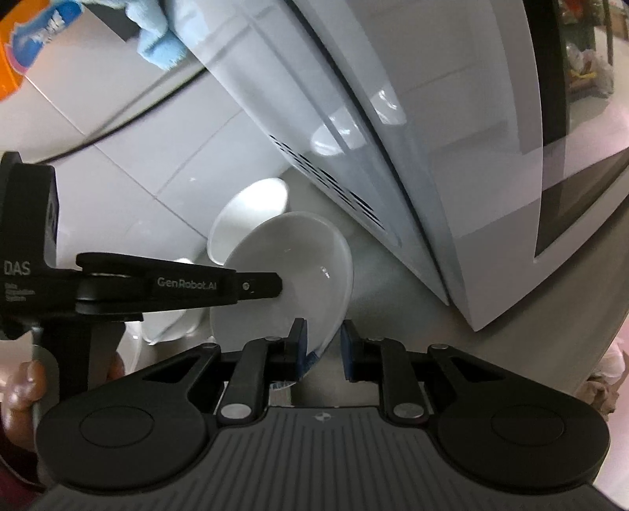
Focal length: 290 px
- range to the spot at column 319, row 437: 5 cm
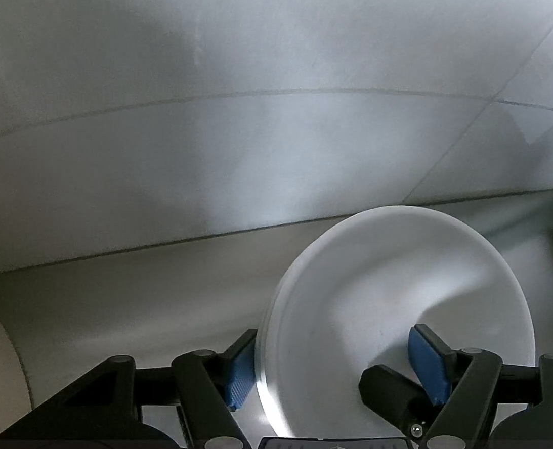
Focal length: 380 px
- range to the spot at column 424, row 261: 15 cm
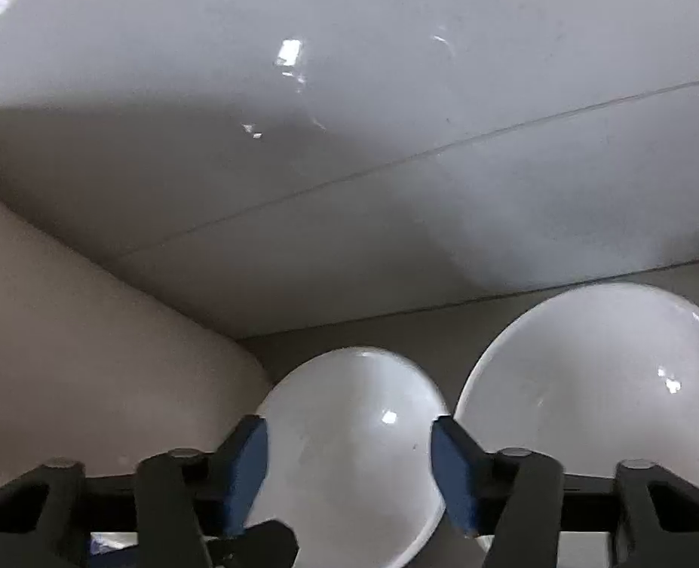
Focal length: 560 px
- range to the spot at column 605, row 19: 14 cm
